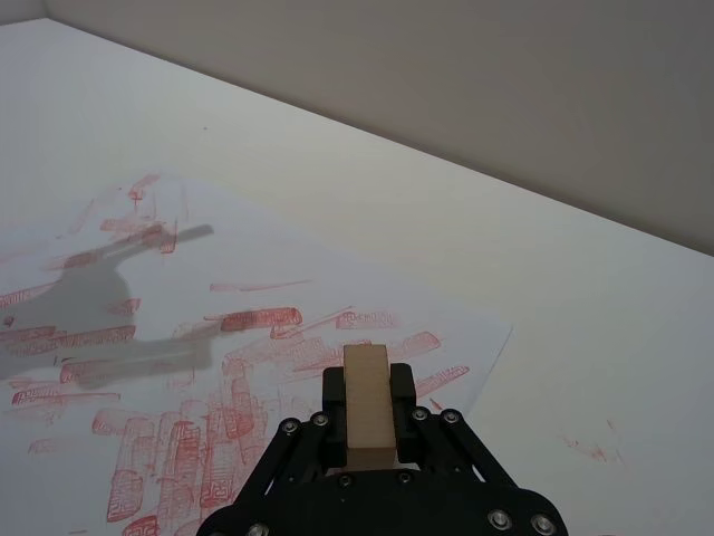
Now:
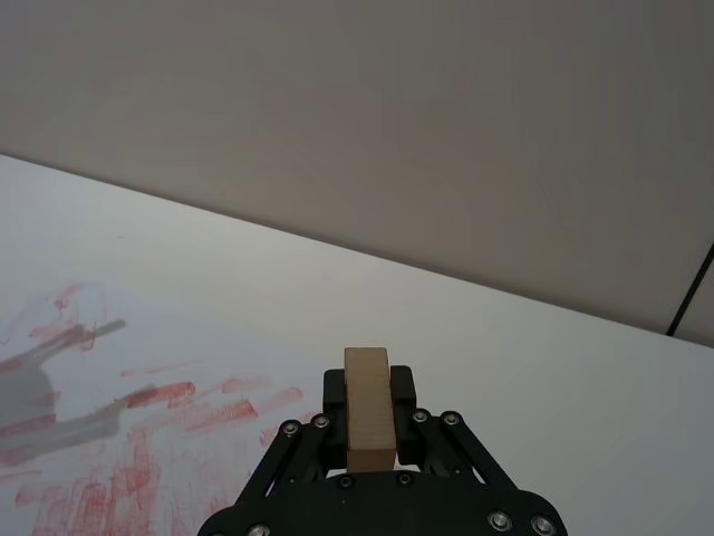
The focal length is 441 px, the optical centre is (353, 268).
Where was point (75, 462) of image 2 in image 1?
[160, 391]
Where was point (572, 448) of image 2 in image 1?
out of view
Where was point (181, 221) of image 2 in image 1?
[270, 117]
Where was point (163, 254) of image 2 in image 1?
[251, 151]
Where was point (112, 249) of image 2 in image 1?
[192, 140]
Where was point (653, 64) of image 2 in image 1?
out of view
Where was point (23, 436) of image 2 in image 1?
[99, 348]
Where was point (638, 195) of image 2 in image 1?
out of view
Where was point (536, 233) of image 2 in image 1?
out of view
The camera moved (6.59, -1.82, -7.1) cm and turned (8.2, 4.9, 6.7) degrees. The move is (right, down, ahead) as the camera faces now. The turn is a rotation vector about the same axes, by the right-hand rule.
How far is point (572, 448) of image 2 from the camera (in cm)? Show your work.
Match in image 1: out of view, so can't triangulate
Estimated depth ≈ 26.4 cm
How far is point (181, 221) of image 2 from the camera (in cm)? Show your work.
Match in image 1: (270, 117)
Lens distortion: small
Corrected for the turn = (270, 117) rotated by (-8.2, -4.9, -6.7) degrees = (221, 195)
Disparity in x = 221 − 181 = 40 px
Pixels from centre = 221 − 353 = -132 px
Depth = (focal length × move right − pixels from centre × move ahead) ÷ disparity = (441 × 6.59 − (-132) × (-7.1)) ÷ 40 = (2906.19 − 937.2) ÷ 40 = 1968.99 ÷ 40 = 49.2 cm
